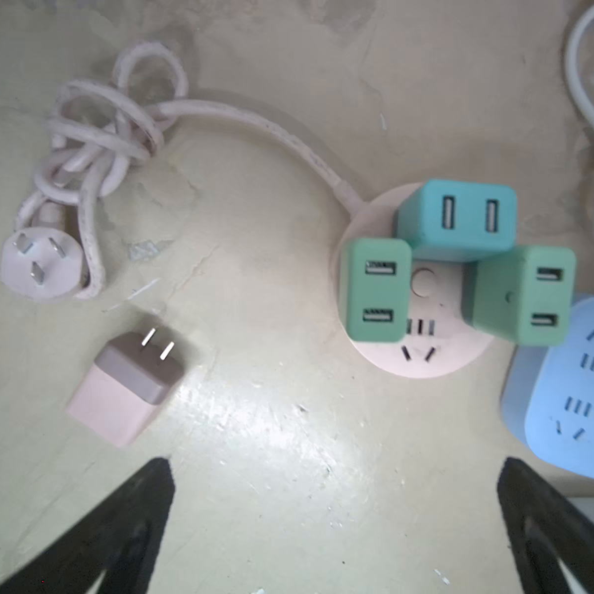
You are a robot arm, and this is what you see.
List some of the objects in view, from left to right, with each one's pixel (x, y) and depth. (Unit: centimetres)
pink charger: [126, 385], 18.2 cm
green USB charger: [375, 273], 13.7 cm
round pink power strip: [438, 342], 18.9 cm
teal USB charger: [443, 220], 13.6 cm
green USB charger: [522, 295], 14.1 cm

